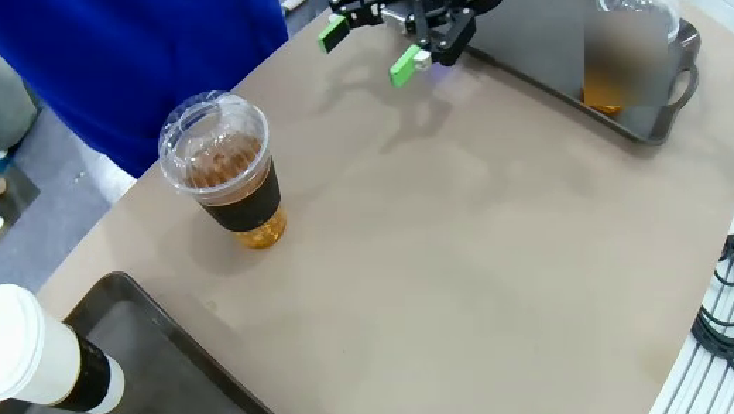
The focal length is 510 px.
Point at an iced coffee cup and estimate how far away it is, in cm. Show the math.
Pixel: (213, 137)
Endpoints: (171, 183), (272, 163)
Apparent span = √((272 − 171)² + (183 − 163)²) = 103 px
Real span ≈ 8.3 cm
Distance = focal length × real span / apparent span = 510 × 8.3 / 103 = 41.1 cm
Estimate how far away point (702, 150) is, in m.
0.523
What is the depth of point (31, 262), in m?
1.539
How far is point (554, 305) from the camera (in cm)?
47.1
